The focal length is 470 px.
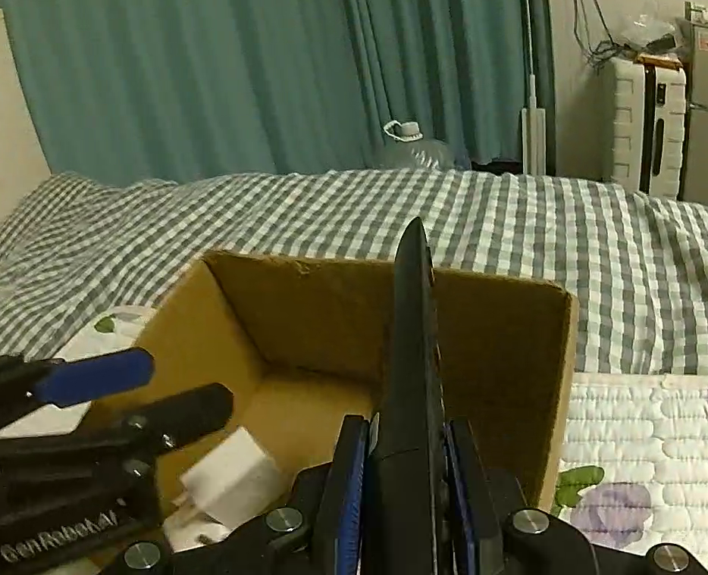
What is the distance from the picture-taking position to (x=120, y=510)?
0.100 m

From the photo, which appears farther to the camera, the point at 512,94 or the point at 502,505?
the point at 512,94

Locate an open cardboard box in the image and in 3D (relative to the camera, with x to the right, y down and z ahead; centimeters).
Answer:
[505, 347], at (7.8, 3.1, 23.1)

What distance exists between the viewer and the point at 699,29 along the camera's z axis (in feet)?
3.394

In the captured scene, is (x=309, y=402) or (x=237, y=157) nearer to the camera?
(x=309, y=402)

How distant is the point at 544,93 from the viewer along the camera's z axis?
5.927ft

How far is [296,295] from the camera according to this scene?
272mm

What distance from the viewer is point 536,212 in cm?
39.1

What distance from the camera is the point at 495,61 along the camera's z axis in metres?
1.844

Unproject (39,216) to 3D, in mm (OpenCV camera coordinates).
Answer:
(-602, -141, 739)

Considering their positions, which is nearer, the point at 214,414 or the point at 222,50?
the point at 214,414

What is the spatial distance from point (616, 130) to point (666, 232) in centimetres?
129.3

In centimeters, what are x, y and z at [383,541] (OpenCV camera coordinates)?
(0.5, 4.9, 8.1)

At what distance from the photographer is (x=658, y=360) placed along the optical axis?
0.846ft

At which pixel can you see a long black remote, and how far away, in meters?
(411, 483), 0.091 meters

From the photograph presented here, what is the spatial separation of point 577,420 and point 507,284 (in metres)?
0.114

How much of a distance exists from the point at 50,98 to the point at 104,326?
82.8 centimetres

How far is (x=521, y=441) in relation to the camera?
241mm

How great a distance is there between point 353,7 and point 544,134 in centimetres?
105.5
